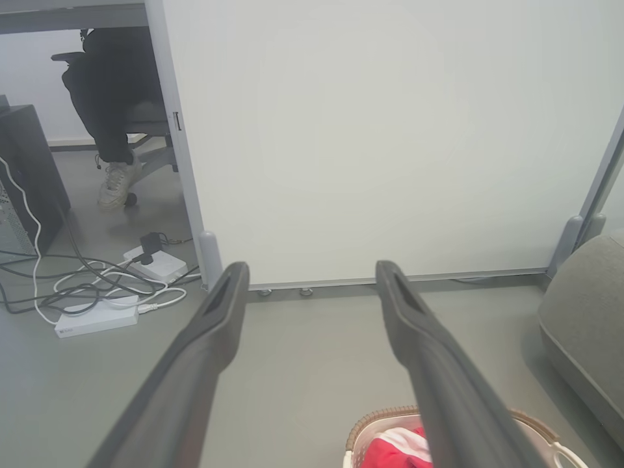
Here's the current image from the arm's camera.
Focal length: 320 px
**Question:** Estimate depth: the basket near (383, 418). I need it in inches. A rough figure will do. Return JSON.
**Answer:** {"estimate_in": 18}

**Question:** Do you think pixel (407, 355) or pixel (303, 339) is closer to the camera? Return JSON.
**Answer:** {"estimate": "pixel (407, 355)"}

**Question:** Tell me the distance from the viewpoint to pixel (489, 266). I need it in inches. A rough figure will do. Return JSON.
**Answer:** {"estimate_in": 35}

**Question:** Which one is farther, camera-wise: pixel (313, 396) or pixel (442, 239)? Return JSON.
**Answer:** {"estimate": "pixel (442, 239)"}

**Question:** what is distance between the basket near (383, 418) and pixel (407, 355)
I need it in inches. A rough figure will do. Return JSON.
**Answer:** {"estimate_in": 18}

**Question:** Please tell me the depth of pixel (295, 108) as seen from the camera. I need it in inches. A rough figure will do. Return JSON.
**Answer:** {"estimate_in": 24}

**Question:** Tell me the distance between the camera and pixel (258, 42). I need it in inches. A rough figure will do. Return JSON.
**Answer:** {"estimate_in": 22}

